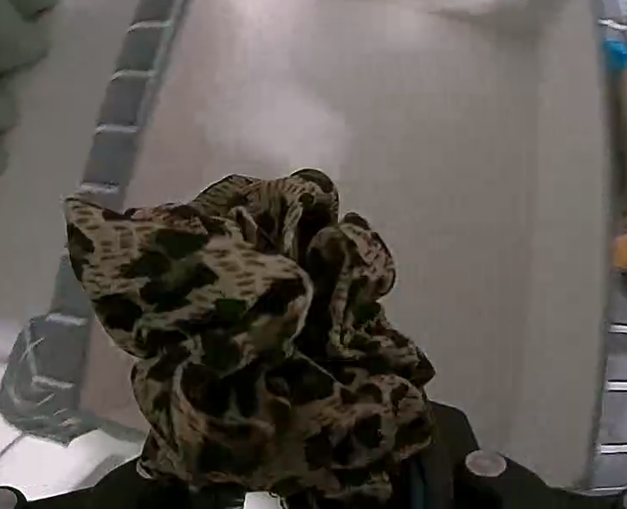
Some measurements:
Query: Please verify whether the lens is less than 2m from the point at [6, 162]. Return a boolean.
Result: true
Query: How far does the camera sit from the point at [419, 446]? Roughly is fine. Tell me briefly.
Result: It's about 0.08m away.
Query: I'd like the distance from the camera to the point at [167, 60]. Roughly is fine. Tell me briefly.
Result: The depth is 0.21m.
Query: Estimate depth: the point at [291, 287]. Roughly is fine. Tell me briefly.
Result: It's roughly 0.08m from the lens.
